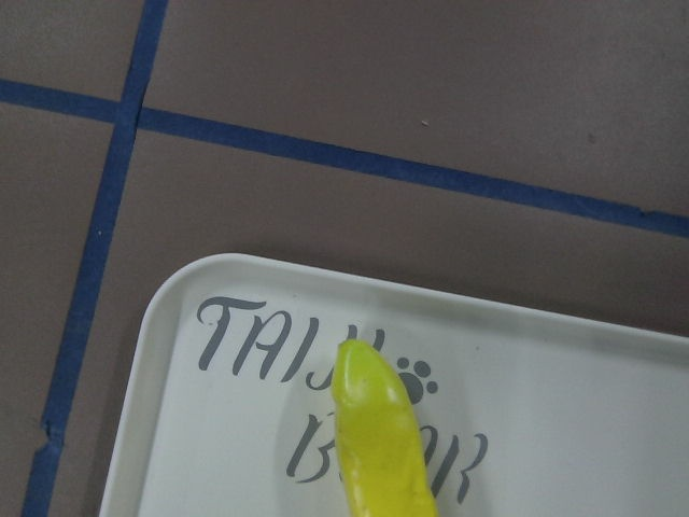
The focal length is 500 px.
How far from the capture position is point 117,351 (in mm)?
203

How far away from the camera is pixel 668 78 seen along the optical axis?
23.8cm

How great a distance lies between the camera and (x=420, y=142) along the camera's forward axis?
224mm

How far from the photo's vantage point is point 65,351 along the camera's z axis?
7.92 inches

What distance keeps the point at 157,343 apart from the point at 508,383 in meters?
0.146

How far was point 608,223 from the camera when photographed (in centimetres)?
22.7

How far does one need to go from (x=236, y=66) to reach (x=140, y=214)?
77 mm

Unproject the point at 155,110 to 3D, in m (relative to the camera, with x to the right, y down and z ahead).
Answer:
(-0.082, -0.065, 0.215)

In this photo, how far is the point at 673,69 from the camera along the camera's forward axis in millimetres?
239

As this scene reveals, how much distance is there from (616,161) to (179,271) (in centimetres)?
20.0

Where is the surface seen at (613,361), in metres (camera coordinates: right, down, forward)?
(0.117, 0.044, 0.219)

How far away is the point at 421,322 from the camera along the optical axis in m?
0.213

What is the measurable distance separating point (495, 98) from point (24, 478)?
25.4cm

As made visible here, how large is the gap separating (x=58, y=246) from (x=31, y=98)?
0.065 meters

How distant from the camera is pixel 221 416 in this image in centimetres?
20.2

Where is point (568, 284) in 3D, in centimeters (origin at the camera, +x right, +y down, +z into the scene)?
(9.9, 1.0, 22.2)

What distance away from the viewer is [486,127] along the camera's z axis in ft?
0.746

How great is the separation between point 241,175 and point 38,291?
0.311 feet

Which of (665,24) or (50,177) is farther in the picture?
(665,24)

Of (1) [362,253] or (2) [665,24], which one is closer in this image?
(1) [362,253]
